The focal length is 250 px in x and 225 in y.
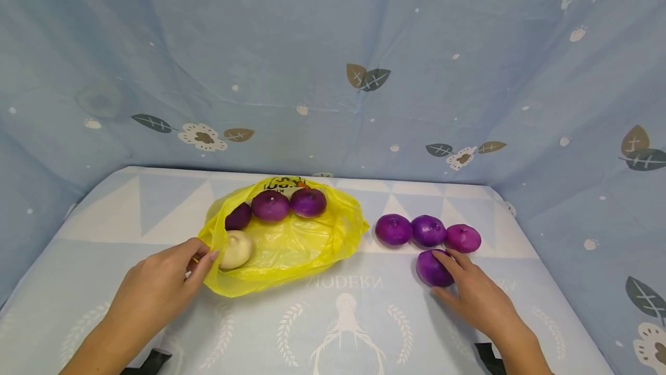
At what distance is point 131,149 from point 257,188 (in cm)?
35.3

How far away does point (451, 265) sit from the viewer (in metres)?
0.438

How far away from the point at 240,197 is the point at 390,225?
0.993 feet

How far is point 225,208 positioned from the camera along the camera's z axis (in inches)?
15.39

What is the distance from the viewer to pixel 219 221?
1.253ft

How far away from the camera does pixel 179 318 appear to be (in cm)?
39.4

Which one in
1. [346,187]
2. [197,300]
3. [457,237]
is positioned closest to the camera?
[197,300]

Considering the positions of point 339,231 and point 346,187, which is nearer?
point 339,231

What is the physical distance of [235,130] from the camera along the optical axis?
0.510 metres

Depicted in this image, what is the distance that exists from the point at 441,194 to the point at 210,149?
602 millimetres

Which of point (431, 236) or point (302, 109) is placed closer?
point (302, 109)

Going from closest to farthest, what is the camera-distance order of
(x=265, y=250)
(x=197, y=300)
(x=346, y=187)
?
(x=197, y=300) → (x=265, y=250) → (x=346, y=187)

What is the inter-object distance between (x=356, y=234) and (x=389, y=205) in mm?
200

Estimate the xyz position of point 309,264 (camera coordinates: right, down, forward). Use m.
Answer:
(-0.051, 0.163, 0.475)

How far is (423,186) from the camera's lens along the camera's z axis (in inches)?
27.34

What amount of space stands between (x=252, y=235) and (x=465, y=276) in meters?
0.401

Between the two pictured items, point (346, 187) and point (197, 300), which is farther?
point (346, 187)

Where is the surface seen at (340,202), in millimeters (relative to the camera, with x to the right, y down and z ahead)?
(11, 33, 486)

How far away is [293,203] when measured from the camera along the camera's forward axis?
535 millimetres

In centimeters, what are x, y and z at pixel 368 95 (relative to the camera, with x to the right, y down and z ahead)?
(6.2, -19.5, 46.9)

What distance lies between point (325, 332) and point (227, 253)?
22.3 centimetres

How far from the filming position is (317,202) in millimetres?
529

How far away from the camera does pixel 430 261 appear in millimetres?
482
